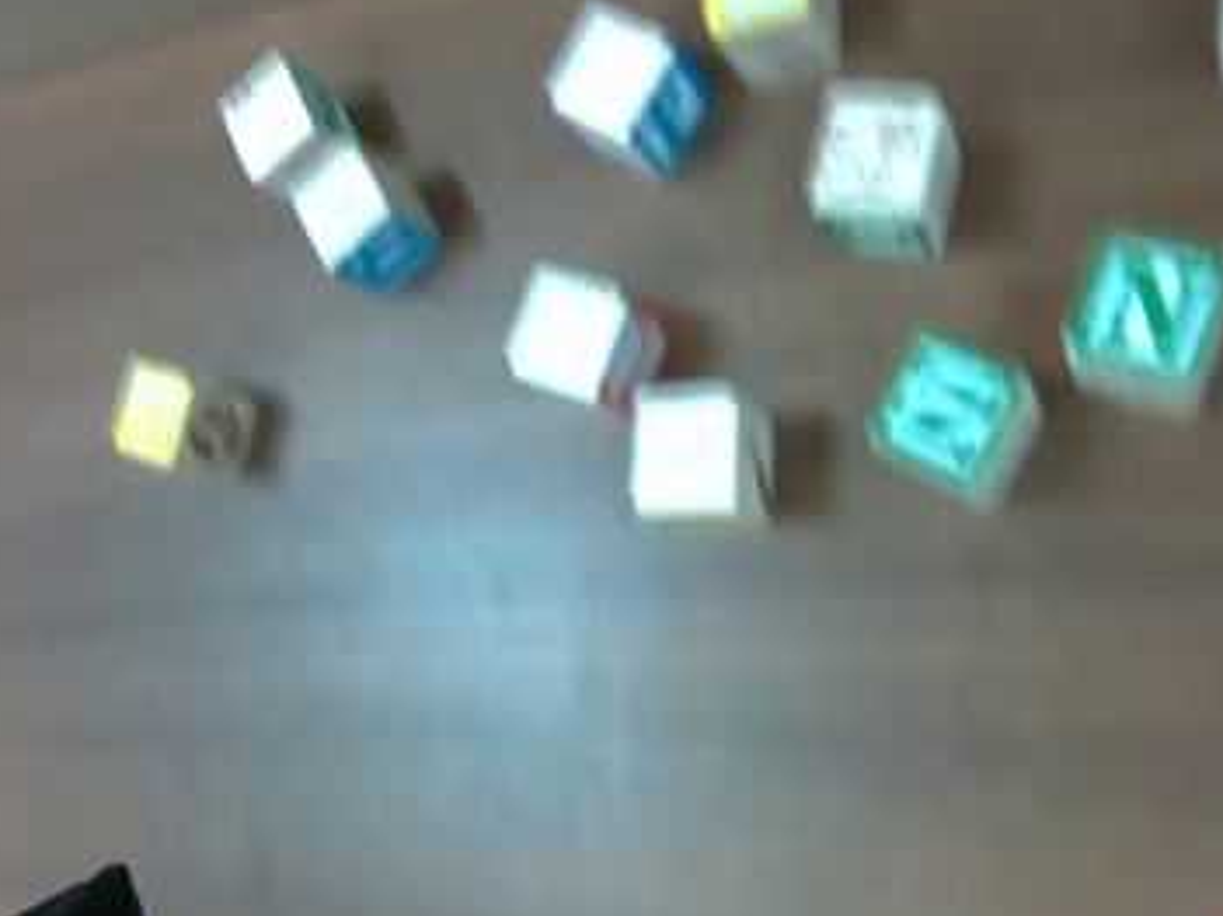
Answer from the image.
To back away from the green cube at pixel (x=956, y=419), should the gripper move toward the right or left side of the image? left
To spot the green cube at pixel (x=956, y=419) near the end of an edge-to-edge sweep of the photo, should the sweep begin at the right or left edge? left
Which way, right or left, should you tell someone standing behind the camera and facing the same way to turn so the white cube at pixel (x=886, y=148) is straight ahead? right
